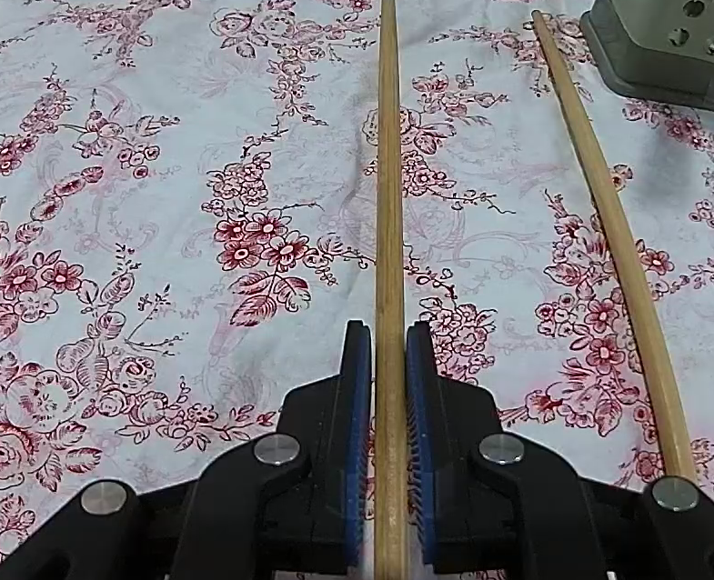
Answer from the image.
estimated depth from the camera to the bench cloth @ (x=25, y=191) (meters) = 0.148
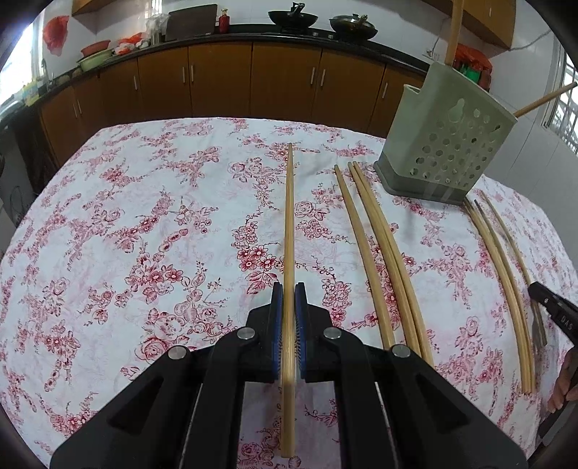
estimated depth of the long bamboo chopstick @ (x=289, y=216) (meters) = 0.169
